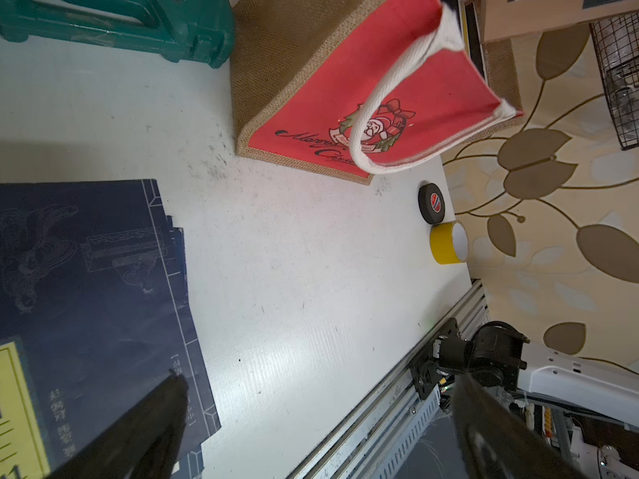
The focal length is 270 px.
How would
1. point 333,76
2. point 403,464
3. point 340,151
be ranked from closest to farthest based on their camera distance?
point 333,76
point 340,151
point 403,464

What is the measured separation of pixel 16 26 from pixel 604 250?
0.93 metres

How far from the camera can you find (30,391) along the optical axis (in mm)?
141

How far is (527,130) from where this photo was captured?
0.62 metres

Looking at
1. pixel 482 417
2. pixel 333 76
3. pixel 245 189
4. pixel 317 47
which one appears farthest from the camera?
pixel 245 189

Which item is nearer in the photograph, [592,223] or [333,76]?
[333,76]

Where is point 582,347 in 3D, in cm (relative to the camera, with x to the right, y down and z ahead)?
(62.2, 24.0, 63.0)

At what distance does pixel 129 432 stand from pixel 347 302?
1.173ft

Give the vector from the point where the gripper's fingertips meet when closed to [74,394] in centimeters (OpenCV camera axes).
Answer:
(-14.0, 3.2, 5.6)

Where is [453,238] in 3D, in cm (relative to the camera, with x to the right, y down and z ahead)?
(28.7, -0.1, 56.9)

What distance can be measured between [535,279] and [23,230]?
882 mm

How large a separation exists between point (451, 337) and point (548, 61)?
1.931ft

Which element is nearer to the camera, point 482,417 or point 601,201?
point 482,417

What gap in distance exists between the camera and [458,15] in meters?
0.19

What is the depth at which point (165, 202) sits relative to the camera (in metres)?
0.27

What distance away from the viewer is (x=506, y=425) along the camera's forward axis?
2.76 inches

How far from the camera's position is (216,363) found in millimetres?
279

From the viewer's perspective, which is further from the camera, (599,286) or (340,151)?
(599,286)

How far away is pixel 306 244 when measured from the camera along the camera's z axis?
0.38 m

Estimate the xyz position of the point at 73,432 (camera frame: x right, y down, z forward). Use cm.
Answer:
(-13.7, 10.1, 14.9)

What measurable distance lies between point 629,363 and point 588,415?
36.7cm

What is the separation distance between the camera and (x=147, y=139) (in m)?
0.27

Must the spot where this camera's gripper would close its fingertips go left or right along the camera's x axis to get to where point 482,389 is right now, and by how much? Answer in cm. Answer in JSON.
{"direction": "right", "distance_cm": 5.0}

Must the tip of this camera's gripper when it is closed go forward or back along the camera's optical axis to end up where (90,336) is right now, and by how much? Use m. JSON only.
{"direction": "forward", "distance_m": 0.065}

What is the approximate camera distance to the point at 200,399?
194 mm

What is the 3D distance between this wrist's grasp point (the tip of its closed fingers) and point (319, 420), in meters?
0.31

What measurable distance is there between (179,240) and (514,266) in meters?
0.78
